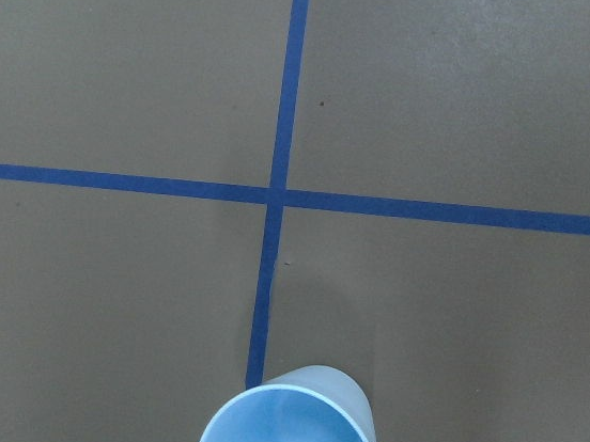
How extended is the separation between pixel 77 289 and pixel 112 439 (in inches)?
3.73

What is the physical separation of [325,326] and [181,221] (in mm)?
108

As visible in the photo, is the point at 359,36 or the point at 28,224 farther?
the point at 28,224

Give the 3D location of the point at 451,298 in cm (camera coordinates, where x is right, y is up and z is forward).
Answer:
(8.5, -4.2, 26.6)

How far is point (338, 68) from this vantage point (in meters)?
0.288

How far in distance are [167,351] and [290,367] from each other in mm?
77

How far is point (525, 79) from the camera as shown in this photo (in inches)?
10.40

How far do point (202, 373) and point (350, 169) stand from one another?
14.9cm

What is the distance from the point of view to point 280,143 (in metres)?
0.293

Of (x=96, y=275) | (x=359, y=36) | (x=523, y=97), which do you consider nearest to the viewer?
(x=523, y=97)

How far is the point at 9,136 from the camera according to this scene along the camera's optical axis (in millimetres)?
335

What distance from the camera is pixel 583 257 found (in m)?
0.253

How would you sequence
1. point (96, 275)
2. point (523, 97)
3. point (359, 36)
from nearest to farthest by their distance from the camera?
point (523, 97) < point (359, 36) < point (96, 275)

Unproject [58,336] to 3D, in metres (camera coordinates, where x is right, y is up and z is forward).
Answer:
(-0.151, -0.074, 0.318)

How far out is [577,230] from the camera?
25.4 cm

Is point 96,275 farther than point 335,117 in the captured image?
Yes

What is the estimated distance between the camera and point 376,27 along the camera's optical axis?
0.932 feet

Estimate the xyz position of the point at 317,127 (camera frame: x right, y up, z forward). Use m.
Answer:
(0.014, 0.055, 0.288)

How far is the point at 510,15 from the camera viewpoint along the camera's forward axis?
0.268 m

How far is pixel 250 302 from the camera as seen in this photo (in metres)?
0.292

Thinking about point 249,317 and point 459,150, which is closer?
point 459,150

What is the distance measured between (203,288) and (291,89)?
0.131 metres

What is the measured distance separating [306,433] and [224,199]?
0.470 ft
